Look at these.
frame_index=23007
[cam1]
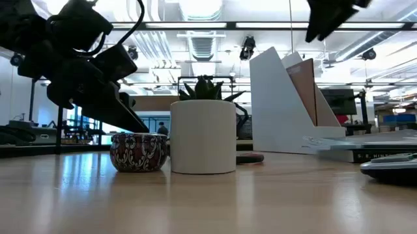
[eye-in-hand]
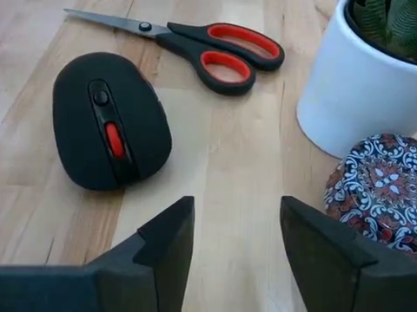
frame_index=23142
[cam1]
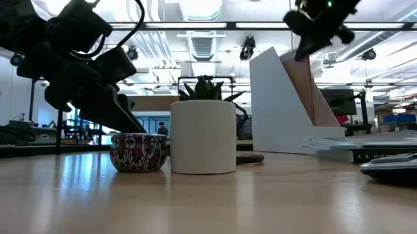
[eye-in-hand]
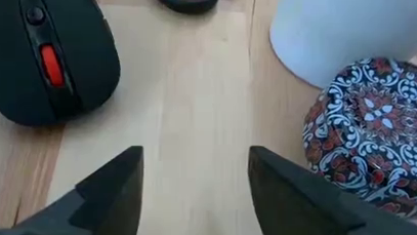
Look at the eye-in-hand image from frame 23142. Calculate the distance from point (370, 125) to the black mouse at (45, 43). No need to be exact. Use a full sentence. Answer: Between point (370, 125) and the black mouse at (45, 43), the distance is 136 millimeters.
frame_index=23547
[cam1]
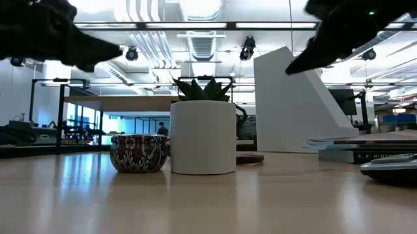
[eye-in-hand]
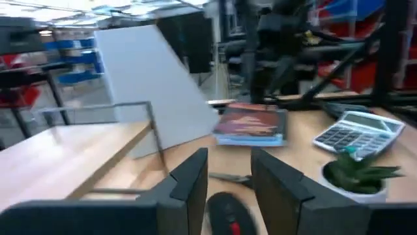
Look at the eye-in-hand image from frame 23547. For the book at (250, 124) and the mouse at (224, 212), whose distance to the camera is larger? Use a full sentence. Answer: As for the book at (250, 124) and the mouse at (224, 212), the farther away is the book.
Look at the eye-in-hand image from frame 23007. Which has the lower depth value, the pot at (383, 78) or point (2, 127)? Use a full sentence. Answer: Comparing the pot at (383, 78) and point (2, 127), the smaller distance from the camera belongs to the pot at (383, 78).
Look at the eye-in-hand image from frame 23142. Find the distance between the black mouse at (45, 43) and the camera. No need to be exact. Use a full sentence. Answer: The black mouse at (45, 43) lies at roughly 137 millimeters from the camera.
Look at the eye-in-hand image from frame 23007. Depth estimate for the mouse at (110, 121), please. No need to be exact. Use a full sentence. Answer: From where the picture was taken, the mouse at (110, 121) is about 149 millimeters away.
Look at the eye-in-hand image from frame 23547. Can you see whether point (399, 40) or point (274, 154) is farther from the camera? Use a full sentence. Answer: Of point (399, 40) and point (274, 154), the one with the larger depth is point (399, 40).
